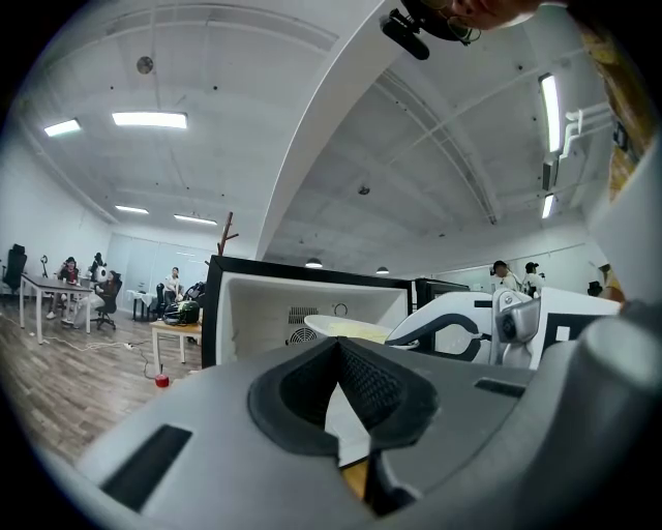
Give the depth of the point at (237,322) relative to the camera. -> 0.30 m
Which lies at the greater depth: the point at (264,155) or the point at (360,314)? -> the point at (264,155)
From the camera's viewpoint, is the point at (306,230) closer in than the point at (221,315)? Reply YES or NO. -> NO
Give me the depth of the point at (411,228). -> 4.52 m
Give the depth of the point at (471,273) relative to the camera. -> 4.51 m
